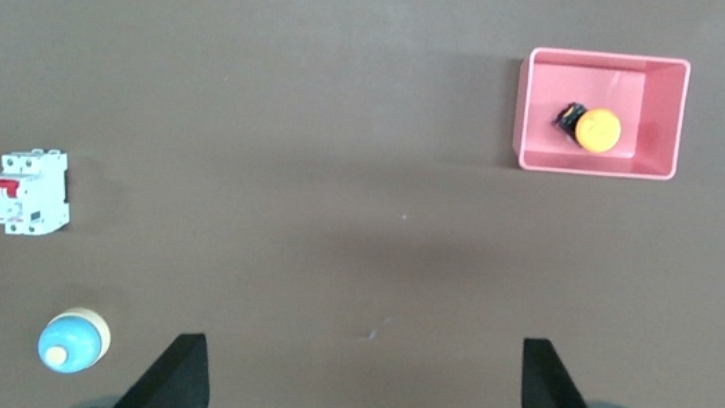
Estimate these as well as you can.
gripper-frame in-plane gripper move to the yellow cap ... 182 mm to the right and 45 mm up.
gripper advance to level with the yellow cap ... 310 mm.
